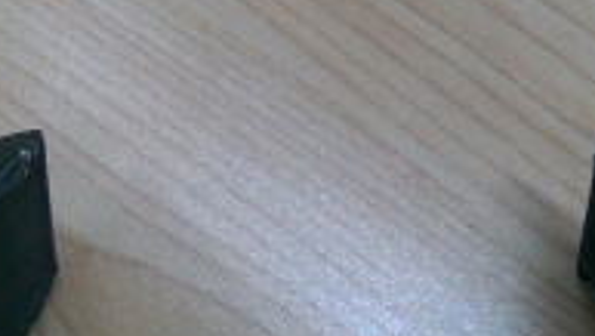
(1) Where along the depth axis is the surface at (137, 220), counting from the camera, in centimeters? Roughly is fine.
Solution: 11 cm
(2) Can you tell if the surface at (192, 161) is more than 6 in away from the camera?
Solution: no
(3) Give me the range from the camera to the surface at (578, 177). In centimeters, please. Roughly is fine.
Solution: 11 cm
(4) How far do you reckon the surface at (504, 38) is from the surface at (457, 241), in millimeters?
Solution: 41 mm
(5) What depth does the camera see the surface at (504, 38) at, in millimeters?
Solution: 124 mm
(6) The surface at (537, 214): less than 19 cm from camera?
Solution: yes
